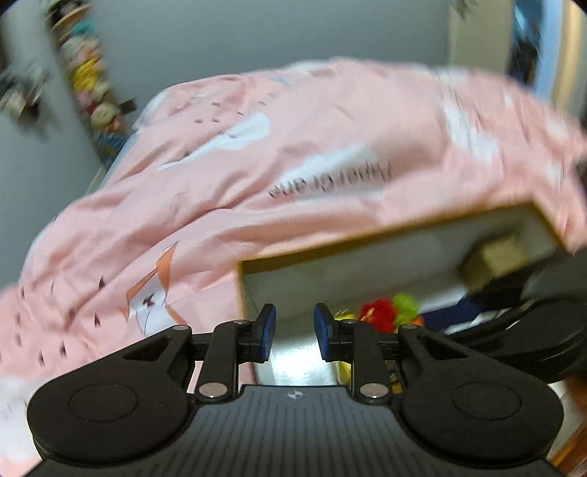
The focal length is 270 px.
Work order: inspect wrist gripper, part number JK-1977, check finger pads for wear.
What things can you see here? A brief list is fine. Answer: Black gripper, open box, small colourful items, pink patterned fabric, grey wall
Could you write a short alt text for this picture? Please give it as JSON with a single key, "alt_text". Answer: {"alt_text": "A black gripper in front of an open-topped box holding small colourful items, on a bed with pink patterned fabric"}
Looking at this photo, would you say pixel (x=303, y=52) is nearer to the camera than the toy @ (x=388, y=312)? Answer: nope
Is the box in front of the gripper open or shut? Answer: Open at the top
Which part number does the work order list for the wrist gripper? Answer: The work order lists part number JK-1977.
